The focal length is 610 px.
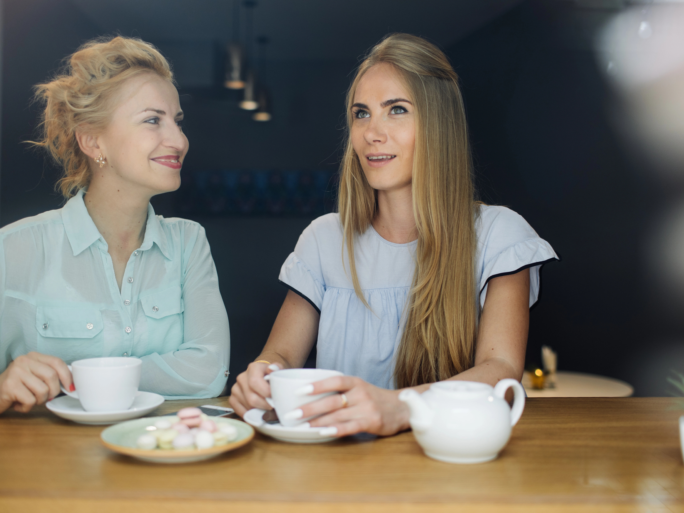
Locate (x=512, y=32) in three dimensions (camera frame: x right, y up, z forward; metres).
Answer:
(1.11, 1.45, 3.93)

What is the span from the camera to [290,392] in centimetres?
92

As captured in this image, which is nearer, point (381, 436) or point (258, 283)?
point (381, 436)

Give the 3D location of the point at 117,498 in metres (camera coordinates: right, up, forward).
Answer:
(-0.27, -0.29, 0.72)

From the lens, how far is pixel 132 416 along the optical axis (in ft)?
3.43

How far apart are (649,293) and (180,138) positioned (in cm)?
323

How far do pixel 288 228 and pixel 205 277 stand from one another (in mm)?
2186

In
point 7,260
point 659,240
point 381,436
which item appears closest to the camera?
point 381,436

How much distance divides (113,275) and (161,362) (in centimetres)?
29

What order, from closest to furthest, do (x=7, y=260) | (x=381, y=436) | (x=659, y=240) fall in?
(x=381, y=436)
(x=7, y=260)
(x=659, y=240)

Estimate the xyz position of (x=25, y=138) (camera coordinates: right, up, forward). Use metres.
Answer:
(-1.49, 0.56, 2.85)

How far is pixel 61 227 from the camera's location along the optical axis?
152 centimetres

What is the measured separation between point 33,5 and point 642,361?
13.0 ft

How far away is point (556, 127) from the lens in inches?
155

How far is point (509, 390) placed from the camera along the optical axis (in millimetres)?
1428

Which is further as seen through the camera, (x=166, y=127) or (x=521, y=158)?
(x=521, y=158)

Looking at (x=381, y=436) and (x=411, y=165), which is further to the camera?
(x=411, y=165)

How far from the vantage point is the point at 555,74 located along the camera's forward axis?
3933 mm

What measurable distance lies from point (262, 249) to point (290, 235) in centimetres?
20

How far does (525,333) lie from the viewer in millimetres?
1437

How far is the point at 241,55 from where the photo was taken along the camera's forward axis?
139 inches

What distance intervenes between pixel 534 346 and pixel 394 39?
120 inches

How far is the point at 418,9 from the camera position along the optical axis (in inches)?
145
